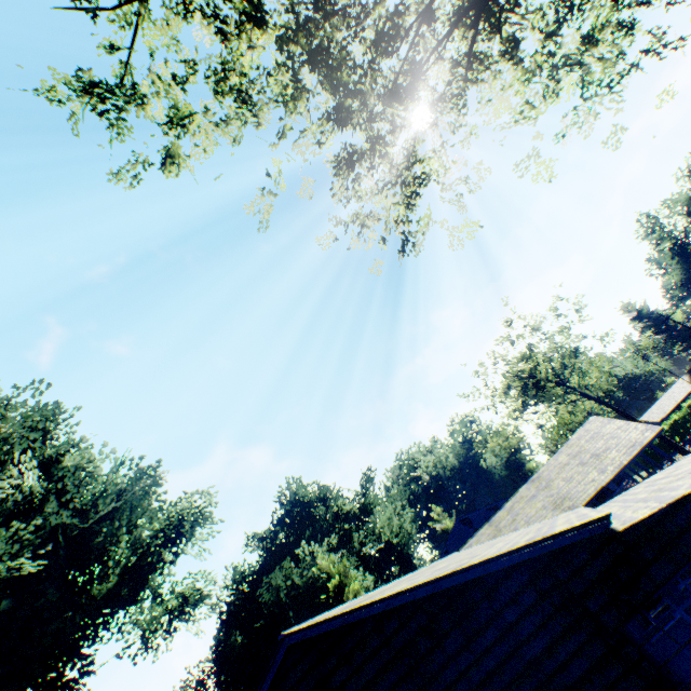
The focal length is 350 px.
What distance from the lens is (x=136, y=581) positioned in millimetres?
27797

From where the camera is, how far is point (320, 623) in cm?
700

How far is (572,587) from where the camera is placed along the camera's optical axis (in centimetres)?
543

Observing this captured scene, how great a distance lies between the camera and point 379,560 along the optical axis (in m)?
43.0

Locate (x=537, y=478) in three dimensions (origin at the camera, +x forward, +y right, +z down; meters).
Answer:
(18.48, 10.25, 7.13)

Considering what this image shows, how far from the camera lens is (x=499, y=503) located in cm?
3522

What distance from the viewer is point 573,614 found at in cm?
567

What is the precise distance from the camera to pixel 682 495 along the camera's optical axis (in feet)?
17.1

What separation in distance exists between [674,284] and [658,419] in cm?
3462

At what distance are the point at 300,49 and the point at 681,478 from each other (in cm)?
1381

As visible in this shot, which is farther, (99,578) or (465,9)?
(99,578)

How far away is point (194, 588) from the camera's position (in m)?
28.1

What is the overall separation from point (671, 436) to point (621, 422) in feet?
168

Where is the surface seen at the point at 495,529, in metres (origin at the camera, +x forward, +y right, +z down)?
(17.97, 7.78, 9.57)

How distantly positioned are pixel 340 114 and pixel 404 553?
153 feet

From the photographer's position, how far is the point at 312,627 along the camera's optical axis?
704cm

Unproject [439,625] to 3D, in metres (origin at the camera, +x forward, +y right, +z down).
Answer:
(6.51, 1.78, 5.28)

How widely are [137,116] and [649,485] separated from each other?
17.4 m

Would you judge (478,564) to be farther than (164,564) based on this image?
No

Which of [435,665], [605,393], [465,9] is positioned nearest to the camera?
[435,665]

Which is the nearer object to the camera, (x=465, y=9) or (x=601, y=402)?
(x=465, y=9)

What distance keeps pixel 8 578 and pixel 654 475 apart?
32029 millimetres

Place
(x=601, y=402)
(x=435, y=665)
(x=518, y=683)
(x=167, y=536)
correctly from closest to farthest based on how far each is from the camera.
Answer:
(x=518, y=683) < (x=435, y=665) < (x=167, y=536) < (x=601, y=402)
